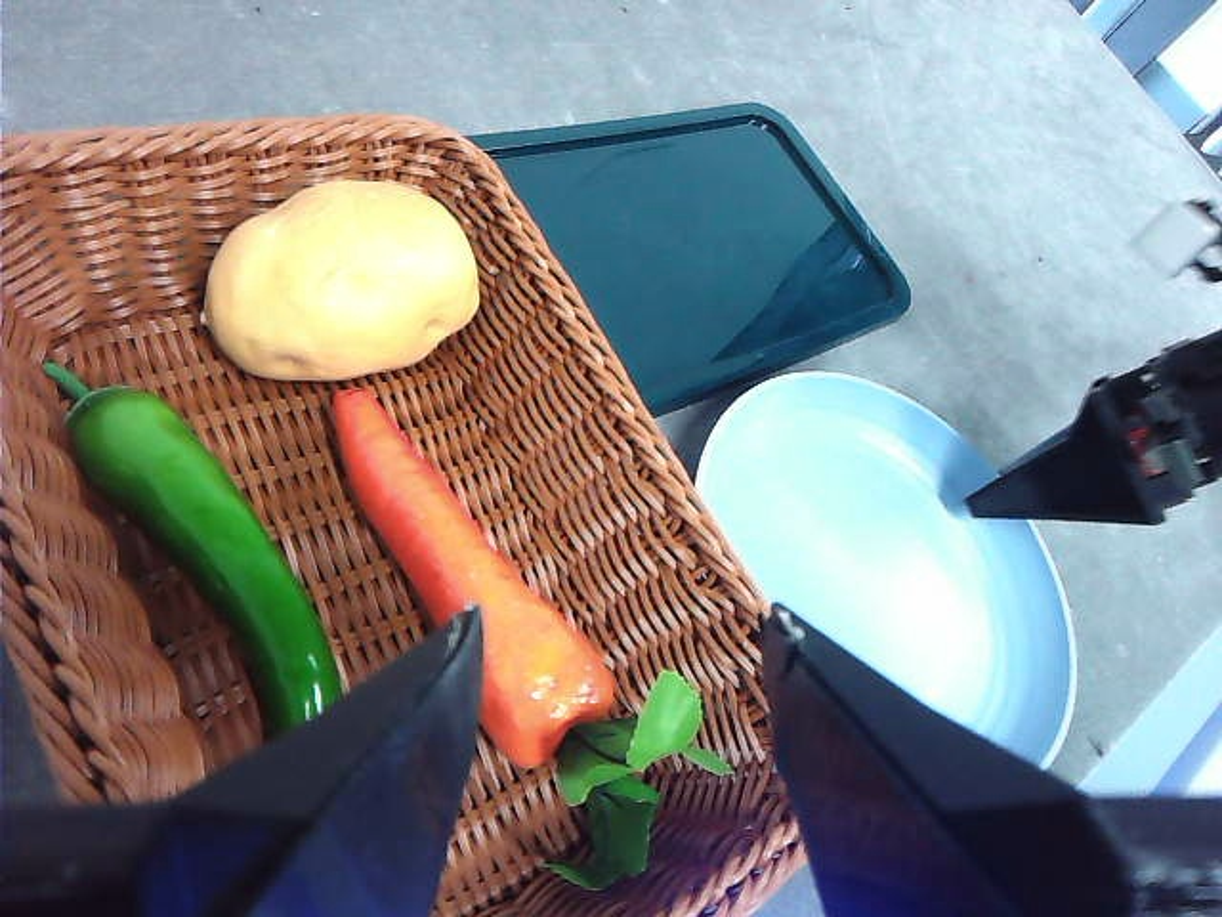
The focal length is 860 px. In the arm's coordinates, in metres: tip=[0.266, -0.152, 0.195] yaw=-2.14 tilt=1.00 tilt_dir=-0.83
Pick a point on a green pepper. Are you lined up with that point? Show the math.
Green pepper: at (138, 449)
Going straight down, the gripper lands at: (398, 874)
Error right in the image ≈ -0.097 m
Error up in the image ≈ 0.100 m
Image right, in the arm's axes = (cos(yaw), sin(yaw)) = (cos(-2.14), sin(-2.14)) = (-0.539, -0.842)
Image up, in the arm's axes = (-sin(yaw), cos(yaw)) = (0.842, -0.539)
Move = error right × image right + error up × image up = -0.097 × (-0.539, -0.842) + 0.100 × (0.842, -0.539) = (0.136, 0.028) m
New position = tip + move = (0.266, -0.152) + (0.136, 0.028) = (0.402, -0.124) m
Distance to move = √(0.136² + 0.028²) = 0.139 m
Lined up (within 0.02 m)? 0.139 ≥ 0.02, so no
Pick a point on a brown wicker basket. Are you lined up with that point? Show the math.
Brown wicker basket: at (537, 425)
Going straight down, the gripper lands at: (398, 874)
Error right in the image ≈ 0.024 m
Error up in the image ≈ 0.150 m
Image right, in the arm's axes = (cos(yaw), sin(yaw)) = (cos(-2.14), sin(-2.14)) = (-0.539, -0.842)
Image up, in the arm's axes = (-sin(yaw), cos(yaw)) = (0.842, -0.539)
Move = error right × image right + error up × image up = 0.024 × (-0.539, -0.842) + 0.150 × (0.842, -0.539) = (0.113, -0.101) m
New position = tip + move = (0.266, -0.152) + (0.113, -0.101) = (0.379, -0.253) m
Distance to move = √(0.113² + (-0.101)²) = 0.152 m
Lined up (within 0.02 m)? 0.152 ≥ 0.02, so no
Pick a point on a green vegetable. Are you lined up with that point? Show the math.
Green vegetable: at (621, 803)
Going straight down, the gripper lands at: (398, 874)
Error right in the image ≈ 0.060 m
Error up in the image ≈ 0.018 m
Image right, in the arm's axes = (cos(yaw), sin(yaw)) = (cos(-2.14), sin(-2.14)) = (-0.539, -0.842)
Image up, in the arm's axes = (-sin(yaw), cos(yaw)) = (0.842, -0.539)
Move = error right × image right + error up × image up = 0.060 × (-0.539, -0.842) + 0.018 × (0.842, -0.539) = (-0.017, -0.060) m
New position = tip + move = (0.266, -0.152) + (-0.017, -0.060) = (0.249, -0.212) m
Distance to move = √((-0.017)² + (-0.060)²) = 0.062 m
Lined up (within 0.02 m)? 0.062 ≥ 0.02, so no
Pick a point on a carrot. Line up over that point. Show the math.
Carrot: at (401, 478)
Going straight down, the gripper lands at: (398, 874)
Error right in the image ≈ -0.023 m
Error up in the image ≈ 0.111 m
Image right, in the arm's axes = (cos(yaw), sin(yaw)) = (cos(-2.14), sin(-2.14)) = (-0.539, -0.842)
Image up, in the arm's axes = (-sin(yaw), cos(yaw)) = (0.842, -0.539)
Move = error right × image right + error up × image up = -0.023 × (-0.539, -0.842) + 0.111 × (0.842, -0.539) = (0.106, -0.040) m
New position = tip + move = (0.266, -0.152) + (0.106, -0.040) = (0.372, -0.192) m
Distance to move = √(0.106² + (-0.040)²) = 0.113 m
Lined up before moving (within 0.02 m)? 0.113 ≥ 0.02, so no
